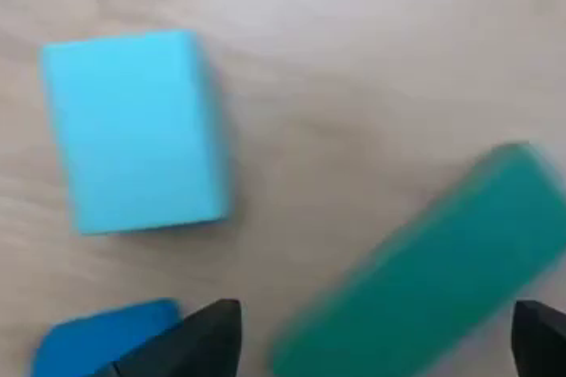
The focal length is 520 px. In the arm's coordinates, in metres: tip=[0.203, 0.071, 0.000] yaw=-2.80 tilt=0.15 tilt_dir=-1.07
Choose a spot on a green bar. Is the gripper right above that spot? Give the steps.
Green bar: pixel (429, 285)
Where the gripper would land: (378, 308)
Gap right in the image: about 0.011 m
Gap up in the image: about 0.006 m
Image right, in the arm's axes = (cos(yaw), sin(yaw)) = (cos(-2.80), sin(-2.80)) = (-0.942, -0.335)
Image up, in the arm's axes = (-sin(yaw), cos(yaw)) = (0.335, -0.942)
Move = gap right * image right + gap up * image up = 0.011 * (-0.942, -0.335) + 0.006 * (0.335, -0.942) = (-0.008, -0.009) m
New position = tip + move = (0.203, 0.071) + (-0.008, -0.009) = (0.195, 0.062) m
Length of the move = sqrt((-0.008)^2 + (-0.009)^2) = 0.012 m
Lined up (within 0.02 m)? 0.012 < 0.02, so yes
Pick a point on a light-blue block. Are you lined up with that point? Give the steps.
Light-blue block: pixel (135, 130)
Where the gripper would land: (378, 308)
Gap right in the image: about -0.049 m
Gap up in the image: about 0.040 m
Image right, in the arm's axes = (cos(yaw), sin(yaw)) = (cos(-2.80), sin(-2.80)) = (-0.942, -0.335)
Image up, in the arm's axes = (-sin(yaw), cos(yaw)) = (0.335, -0.942)
Move = gap right * image right + gap up * image up = -0.049 * (-0.942, -0.335) + 0.040 * (0.335, -0.942) = (0.060, -0.021) m
New position = tip + move = (0.203, 0.071) + (0.060, -0.021) = (0.263, 0.050) m
Length of the move = sqrt(0.060^2 + (-0.021)^2) = 0.064 m
Lined up (within 0.02 m)? 0.064 >= 0.02, so no
